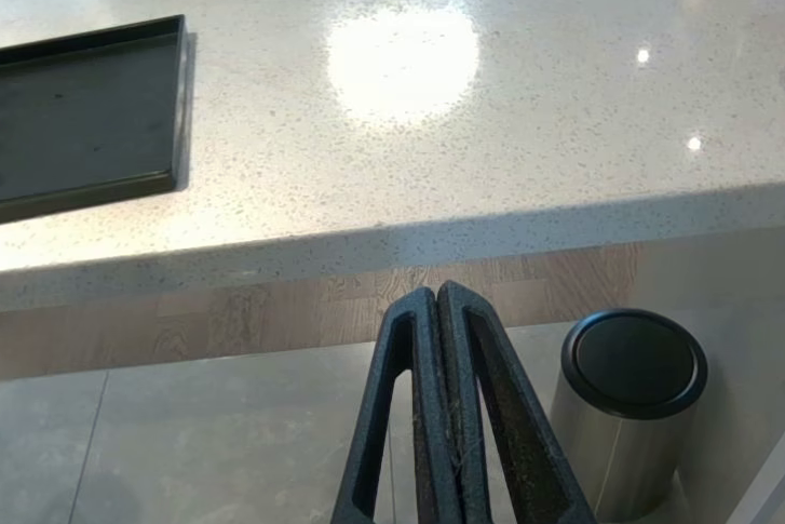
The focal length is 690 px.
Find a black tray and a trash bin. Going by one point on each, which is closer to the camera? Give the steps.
Black tray: pixel (16, 132), depth ≈ 53.4 cm
Trash bin: pixel (631, 384), depth ≈ 93.1 cm
Depths: 53.4 < 93.1
Closer to the camera: black tray
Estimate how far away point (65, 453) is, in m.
1.294
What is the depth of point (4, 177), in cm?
49.7
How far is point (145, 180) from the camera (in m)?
0.459
